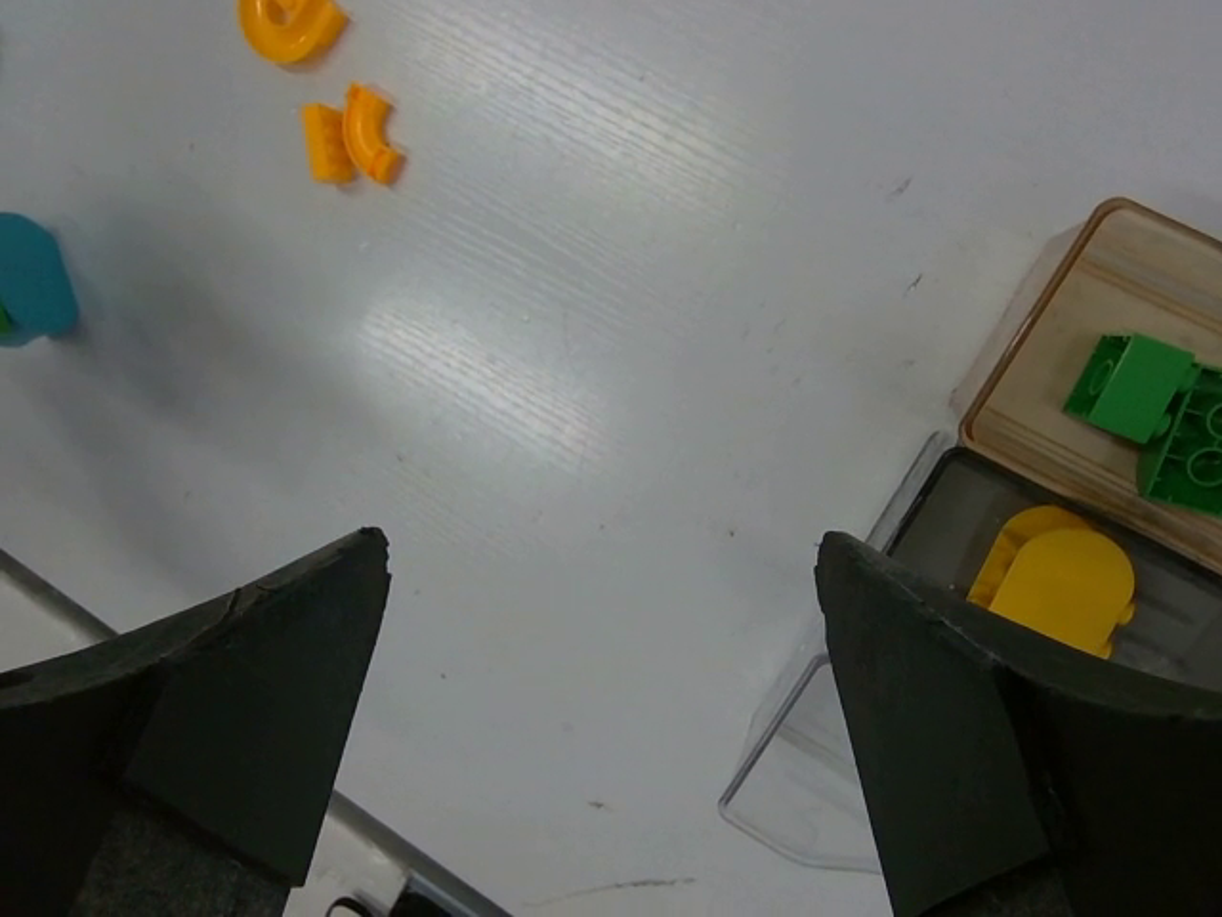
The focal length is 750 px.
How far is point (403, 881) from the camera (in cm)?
40.4
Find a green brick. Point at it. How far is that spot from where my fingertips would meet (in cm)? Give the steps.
Where the fingertips would meet: pixel (599, 548), depth ≈ 14.9 cm
Green brick: pixel (1131, 381), depth ≈ 23.9 cm
Ahead = object depth - fingertip depth = 23.9 - 14.9 = 9.0 cm
Right of the fingertips ≈ 16.8 cm
Down from the fingertips ≈ -4.2 cm
Straight-line distance = sqrt(ahead^2 + right^2 + down^2) = sqrt(9.0^2 + 16.8^2 + (-4.2)^2) = 19.5 cm
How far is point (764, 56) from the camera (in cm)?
28.4
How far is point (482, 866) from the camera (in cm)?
39.6
